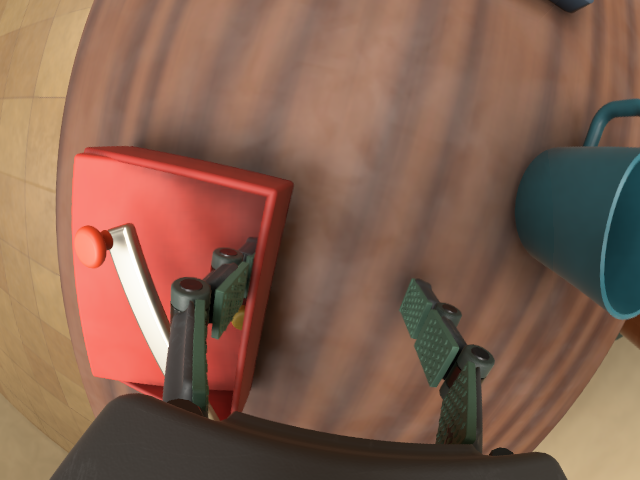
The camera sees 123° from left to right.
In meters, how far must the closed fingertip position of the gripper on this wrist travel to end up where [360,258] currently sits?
0.03

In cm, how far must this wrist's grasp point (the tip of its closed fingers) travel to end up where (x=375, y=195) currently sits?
6.1

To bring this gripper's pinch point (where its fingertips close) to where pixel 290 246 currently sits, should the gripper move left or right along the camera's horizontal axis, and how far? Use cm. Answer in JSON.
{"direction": "left", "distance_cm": 2.9}

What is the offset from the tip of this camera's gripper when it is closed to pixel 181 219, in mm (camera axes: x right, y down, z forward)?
(-91, -40, -7)

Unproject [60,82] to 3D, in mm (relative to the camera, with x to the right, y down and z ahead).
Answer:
(-1345, -816, 965)

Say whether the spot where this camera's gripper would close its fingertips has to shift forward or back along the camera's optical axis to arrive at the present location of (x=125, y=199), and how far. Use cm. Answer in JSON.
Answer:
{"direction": "back", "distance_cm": 2.2}

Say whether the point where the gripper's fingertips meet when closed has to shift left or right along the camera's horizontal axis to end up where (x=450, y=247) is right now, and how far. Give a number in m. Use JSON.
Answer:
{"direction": "right", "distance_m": 0.077}

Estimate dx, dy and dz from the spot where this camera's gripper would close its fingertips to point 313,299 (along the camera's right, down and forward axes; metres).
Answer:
(-0.014, 0.013, 0.035)

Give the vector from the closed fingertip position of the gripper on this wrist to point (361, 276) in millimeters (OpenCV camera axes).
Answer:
(18, -3, 27)

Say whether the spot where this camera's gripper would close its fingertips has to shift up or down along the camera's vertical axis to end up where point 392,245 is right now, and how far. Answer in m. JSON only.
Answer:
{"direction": "up", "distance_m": 0.024}

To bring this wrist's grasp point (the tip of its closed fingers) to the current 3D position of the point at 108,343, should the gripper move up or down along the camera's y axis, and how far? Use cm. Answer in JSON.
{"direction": "down", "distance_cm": 4.8}

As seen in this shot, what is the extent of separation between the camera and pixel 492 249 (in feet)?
0.60

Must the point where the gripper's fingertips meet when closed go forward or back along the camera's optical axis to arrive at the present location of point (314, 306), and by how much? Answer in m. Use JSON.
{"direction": "forward", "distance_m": 0.036}

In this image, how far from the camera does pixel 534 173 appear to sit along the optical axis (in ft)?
0.49

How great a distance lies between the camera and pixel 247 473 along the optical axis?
31mm

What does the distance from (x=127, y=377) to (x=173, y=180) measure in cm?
16.2

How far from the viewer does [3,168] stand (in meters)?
1.13

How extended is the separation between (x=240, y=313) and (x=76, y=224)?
119 mm

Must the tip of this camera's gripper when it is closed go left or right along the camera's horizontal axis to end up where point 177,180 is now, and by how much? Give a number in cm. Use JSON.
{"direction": "left", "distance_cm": 9.0}

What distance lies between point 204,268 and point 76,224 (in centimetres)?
8.9
